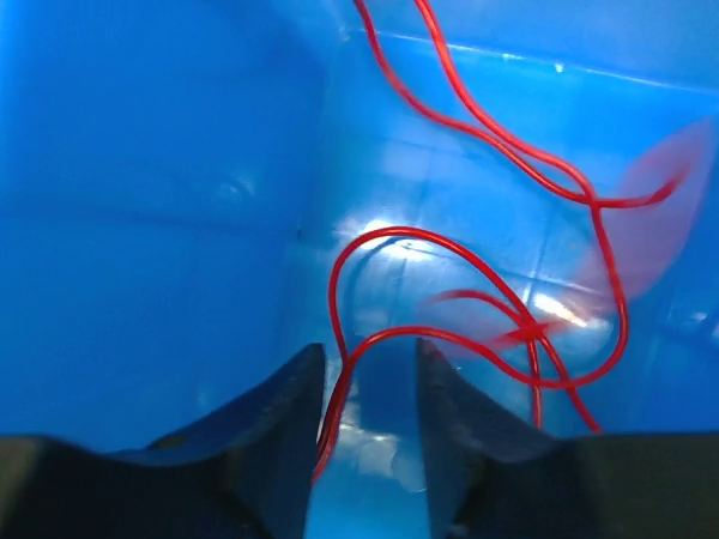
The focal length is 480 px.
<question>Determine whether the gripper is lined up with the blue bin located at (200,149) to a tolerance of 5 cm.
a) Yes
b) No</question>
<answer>b</answer>
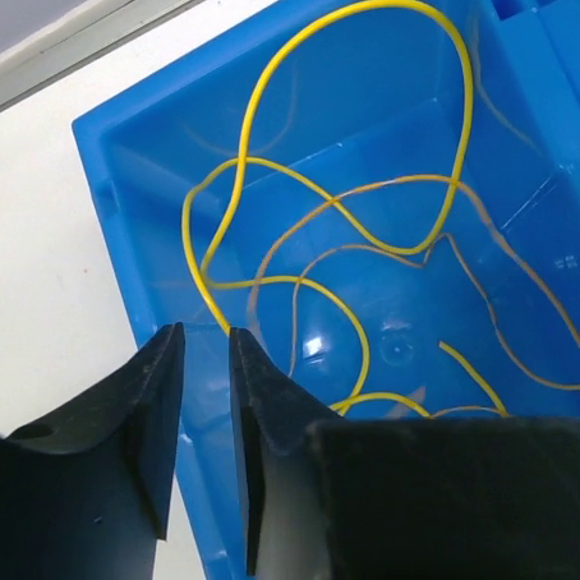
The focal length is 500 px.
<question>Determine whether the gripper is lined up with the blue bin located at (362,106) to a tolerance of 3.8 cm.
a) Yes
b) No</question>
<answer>b</answer>
